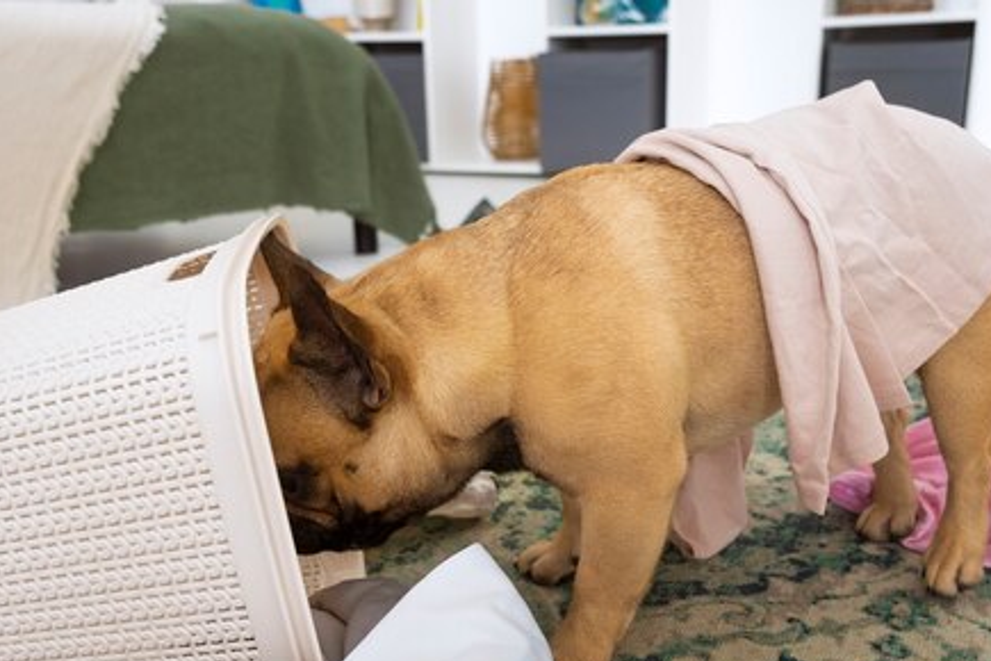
Query: In terms of depth, which comes first from the camera: the dark storage box located at 905,71 or the dog located at 582,388?
Result: The dog.
Query: Q: distance between the dark storage box located at 905,71 and the dog located at 582,388?
Result: 6.6ft.
Query: Give me a length estimate for the dark storage box located at 905,71.
Result: 0.9ft.
